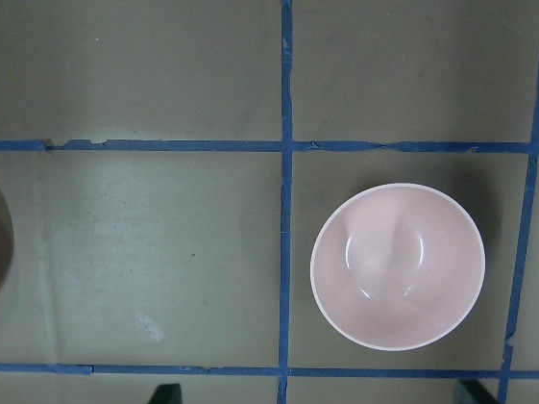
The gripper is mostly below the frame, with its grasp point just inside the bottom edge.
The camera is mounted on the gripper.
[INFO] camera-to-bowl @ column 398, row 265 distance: 447 millimeters
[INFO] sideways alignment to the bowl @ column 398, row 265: right: 104 millimeters
